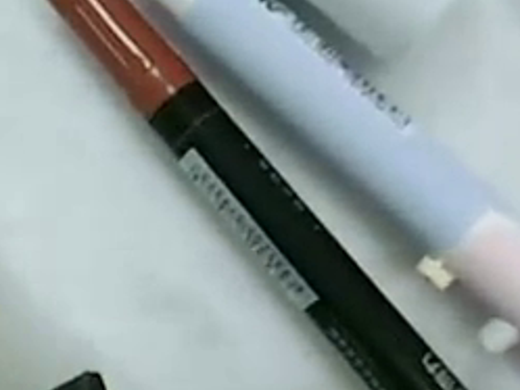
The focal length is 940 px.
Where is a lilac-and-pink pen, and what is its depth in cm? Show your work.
Position in the image: (460, 226)
Edge pixels: (464, 284), (519, 222)
Apparent size = sqrt((519 - 464)^2 + (284 - 222)^2) = 83 px
Physical size: about 1.2 cm
Distance from the camera = focal length * physical size / apparent size = 940 * 1.2 / 83 = 13.6 cm
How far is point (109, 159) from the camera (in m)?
0.153
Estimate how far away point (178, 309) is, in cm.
15.3
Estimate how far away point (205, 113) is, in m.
0.143
